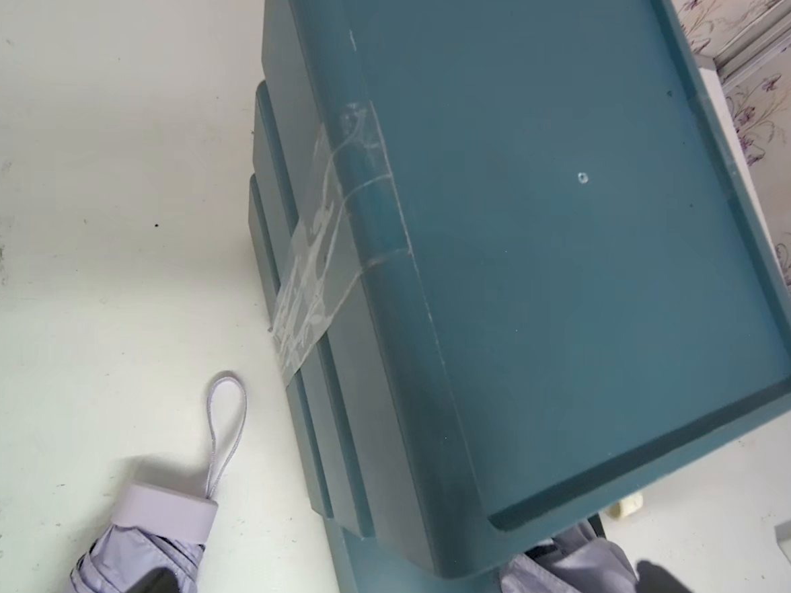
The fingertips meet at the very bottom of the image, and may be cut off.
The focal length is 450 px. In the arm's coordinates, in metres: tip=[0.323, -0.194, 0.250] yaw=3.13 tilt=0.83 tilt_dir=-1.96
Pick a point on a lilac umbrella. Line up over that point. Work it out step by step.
Lilac umbrella: pixel (159, 530)
Going straight down, the gripper lands at: (280, 511)
Gap right in the image: about -0.071 m
Gap up in the image: about -0.007 m
Image right, in the arm's axes = (cos(yaw), sin(yaw)) = (cos(3.13), sin(3.13)) = (-1.000, 0.012)
Image up, in the arm's axes = (-sin(yaw), cos(yaw)) = (-0.012, -1.000)
Move = gap right * image right + gap up * image up = -0.071 * (-1.000, 0.012) + (-0.007) * (-0.012, -1.000) = (0.071, 0.006) m
New position = tip + move = (0.323, -0.194) + (0.071, 0.006) = (0.394, -0.188) m
Distance to move = sqrt(0.071^2 + 0.006^2) = 0.071 m
Lined up to begin with (within 0.02 m)? 0.071 >= 0.02, so no
